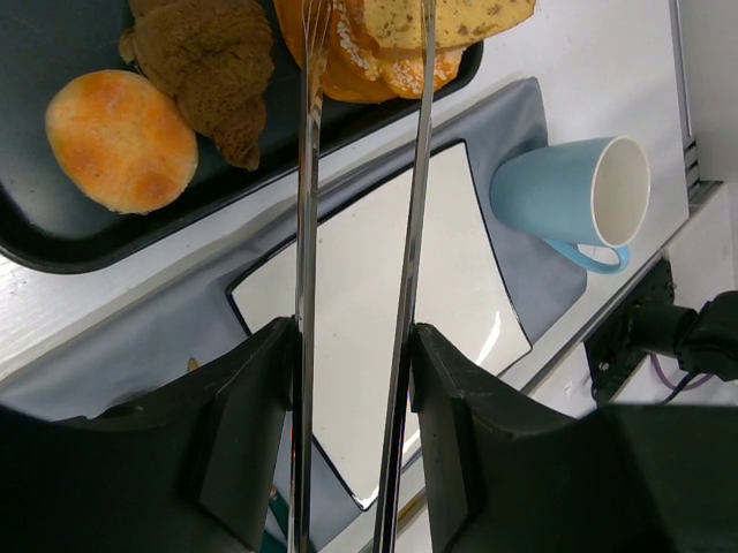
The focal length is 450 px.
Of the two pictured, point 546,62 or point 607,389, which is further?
point 607,389

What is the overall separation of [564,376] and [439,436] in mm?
464

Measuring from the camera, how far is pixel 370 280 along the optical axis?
1.091ft

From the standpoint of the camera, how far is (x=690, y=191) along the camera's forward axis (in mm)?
656

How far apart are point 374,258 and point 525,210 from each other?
0.138 meters

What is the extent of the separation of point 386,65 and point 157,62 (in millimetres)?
114

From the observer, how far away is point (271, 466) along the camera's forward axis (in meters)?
0.120

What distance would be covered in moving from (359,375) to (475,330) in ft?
0.396

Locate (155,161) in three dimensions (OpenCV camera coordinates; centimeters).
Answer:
(-10.6, -5.9, 22.2)

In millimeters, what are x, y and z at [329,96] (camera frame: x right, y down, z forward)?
(-26, -123, 300)

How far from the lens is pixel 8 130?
8.47 inches

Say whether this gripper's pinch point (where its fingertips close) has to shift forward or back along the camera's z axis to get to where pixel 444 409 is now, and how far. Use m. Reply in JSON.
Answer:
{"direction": "back", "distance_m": 0.063}

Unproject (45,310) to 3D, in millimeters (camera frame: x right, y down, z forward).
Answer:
(-169, 16, 234)

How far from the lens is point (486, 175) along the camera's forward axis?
15.39 inches

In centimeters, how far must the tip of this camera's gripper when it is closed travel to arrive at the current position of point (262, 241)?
15.1

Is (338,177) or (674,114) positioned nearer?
(338,177)

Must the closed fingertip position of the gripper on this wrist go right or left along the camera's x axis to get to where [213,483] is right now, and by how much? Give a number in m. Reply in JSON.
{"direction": "left", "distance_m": 0.020}

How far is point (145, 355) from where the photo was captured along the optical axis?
10.21 inches

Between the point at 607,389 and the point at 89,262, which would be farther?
the point at 607,389

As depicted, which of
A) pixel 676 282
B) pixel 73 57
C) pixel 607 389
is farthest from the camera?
pixel 676 282

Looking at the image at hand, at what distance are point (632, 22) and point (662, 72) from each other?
0.288 ft

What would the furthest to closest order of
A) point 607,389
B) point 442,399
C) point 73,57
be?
point 607,389 > point 73,57 > point 442,399

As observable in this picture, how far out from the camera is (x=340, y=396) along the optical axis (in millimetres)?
334

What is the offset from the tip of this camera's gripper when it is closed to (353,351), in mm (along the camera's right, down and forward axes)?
(-5, 36, 185)

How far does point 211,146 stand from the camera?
26.4 centimetres

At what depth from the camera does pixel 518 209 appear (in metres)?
0.378

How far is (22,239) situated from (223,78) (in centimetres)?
12.4
